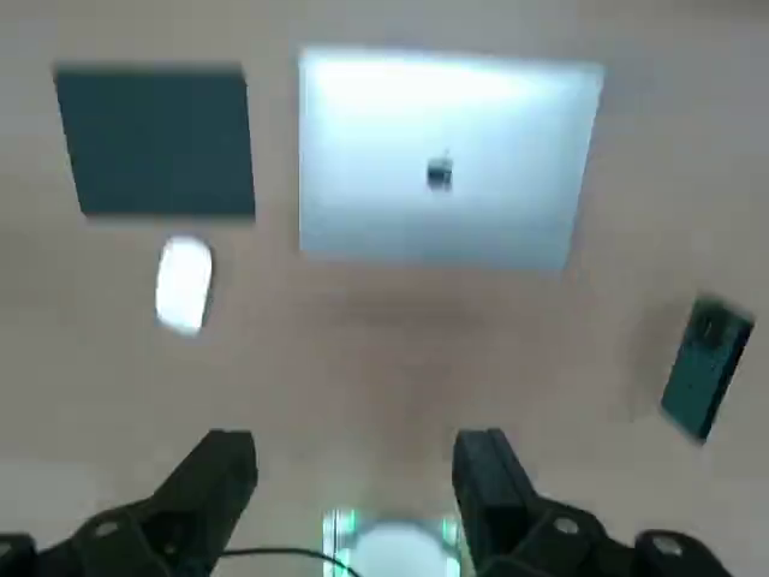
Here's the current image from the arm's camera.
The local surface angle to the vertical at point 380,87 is 89°.
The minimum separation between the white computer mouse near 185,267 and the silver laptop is 10 cm.
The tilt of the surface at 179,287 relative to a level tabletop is 1°.
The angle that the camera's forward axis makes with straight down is 19°.
